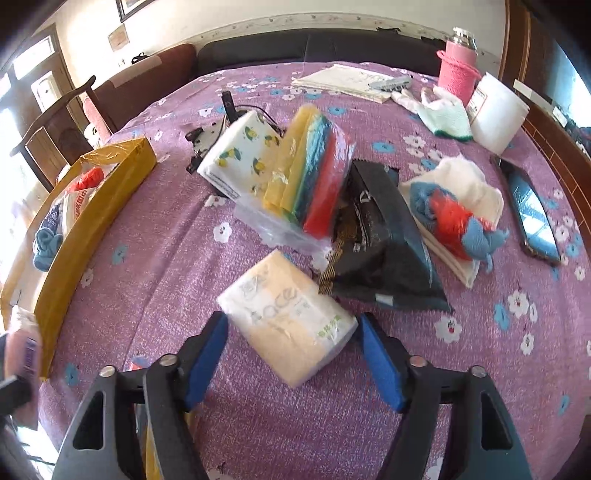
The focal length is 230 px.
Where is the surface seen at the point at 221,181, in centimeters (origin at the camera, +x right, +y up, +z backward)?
(-4.1, 4.3, -12.2)

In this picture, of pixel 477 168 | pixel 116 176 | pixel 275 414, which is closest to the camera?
pixel 275 414

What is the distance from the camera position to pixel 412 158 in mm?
202

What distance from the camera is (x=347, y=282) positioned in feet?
0.340

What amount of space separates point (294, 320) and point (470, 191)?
17.3 centimetres

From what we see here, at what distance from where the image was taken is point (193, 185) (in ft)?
0.680

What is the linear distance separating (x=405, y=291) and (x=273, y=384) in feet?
0.283

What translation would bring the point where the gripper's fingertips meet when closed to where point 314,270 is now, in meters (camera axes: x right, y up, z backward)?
(0.013, 0.027, -0.017)

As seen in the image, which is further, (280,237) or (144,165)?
(144,165)

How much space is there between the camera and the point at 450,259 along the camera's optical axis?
0.134m

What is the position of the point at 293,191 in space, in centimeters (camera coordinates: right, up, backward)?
(0.1, 3.6, -12.7)

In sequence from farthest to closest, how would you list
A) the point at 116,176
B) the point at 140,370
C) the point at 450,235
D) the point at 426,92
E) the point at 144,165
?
the point at 426,92 → the point at 144,165 → the point at 116,176 → the point at 450,235 → the point at 140,370

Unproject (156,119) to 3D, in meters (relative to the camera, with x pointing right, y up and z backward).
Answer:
(-0.296, 0.293, -0.363)

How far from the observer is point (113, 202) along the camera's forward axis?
0.192 m

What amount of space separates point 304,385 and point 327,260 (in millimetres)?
80

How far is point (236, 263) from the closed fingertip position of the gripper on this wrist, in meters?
0.056

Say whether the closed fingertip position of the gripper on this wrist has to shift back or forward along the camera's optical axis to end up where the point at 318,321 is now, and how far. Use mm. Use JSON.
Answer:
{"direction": "back", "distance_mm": 21}

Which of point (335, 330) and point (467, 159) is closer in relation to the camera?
point (335, 330)

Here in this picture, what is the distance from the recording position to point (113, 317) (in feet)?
0.453

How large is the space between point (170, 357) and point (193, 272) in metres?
0.090

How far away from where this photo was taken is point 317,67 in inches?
16.54

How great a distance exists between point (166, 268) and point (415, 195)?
0.643 feet

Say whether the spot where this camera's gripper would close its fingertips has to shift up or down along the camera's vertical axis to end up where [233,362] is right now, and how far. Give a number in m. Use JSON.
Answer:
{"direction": "down", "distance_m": 0.027}

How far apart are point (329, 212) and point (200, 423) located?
154 millimetres

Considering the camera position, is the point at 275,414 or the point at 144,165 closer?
the point at 275,414

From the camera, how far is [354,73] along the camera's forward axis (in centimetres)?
36.7

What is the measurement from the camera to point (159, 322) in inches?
5.31
